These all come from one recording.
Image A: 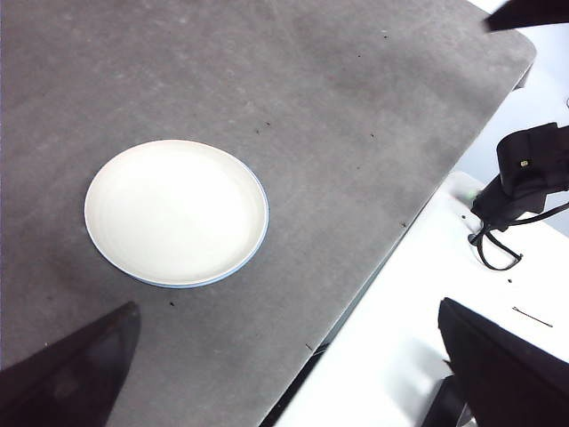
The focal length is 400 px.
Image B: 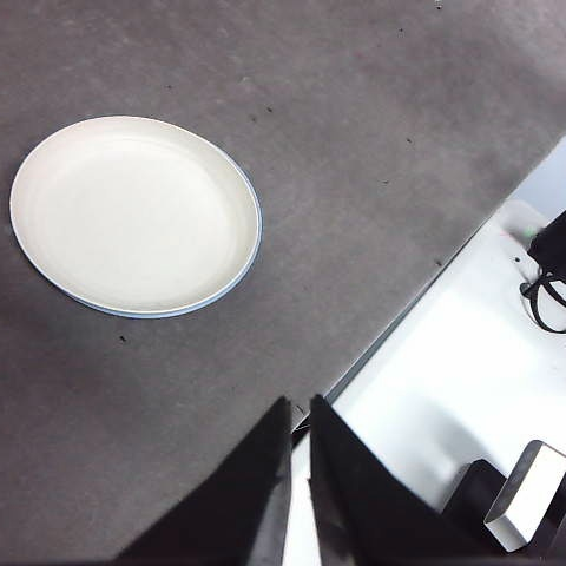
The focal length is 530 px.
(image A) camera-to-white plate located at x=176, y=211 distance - 50.2 centimetres.
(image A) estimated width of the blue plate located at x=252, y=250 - 21.2 centimetres.
